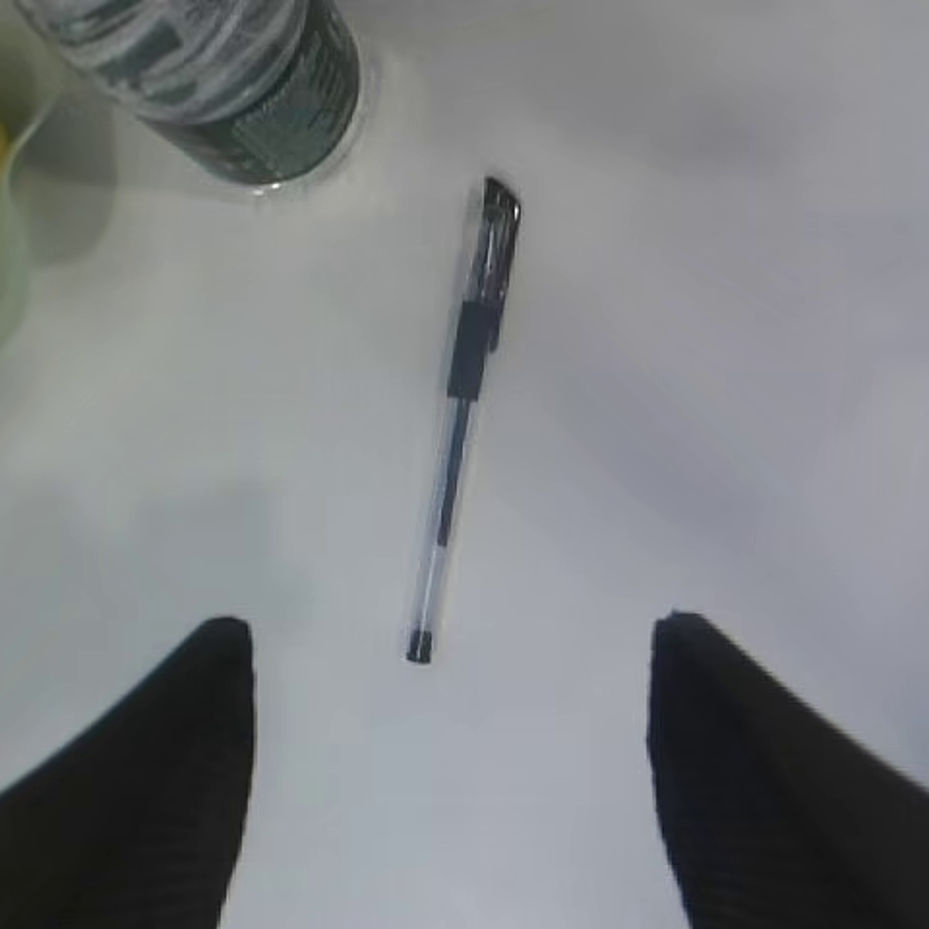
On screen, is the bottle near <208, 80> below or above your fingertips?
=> above
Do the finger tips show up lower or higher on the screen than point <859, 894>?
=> higher
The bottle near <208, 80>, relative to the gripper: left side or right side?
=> left
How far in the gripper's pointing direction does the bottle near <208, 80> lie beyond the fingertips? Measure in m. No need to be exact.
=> 0.13 m
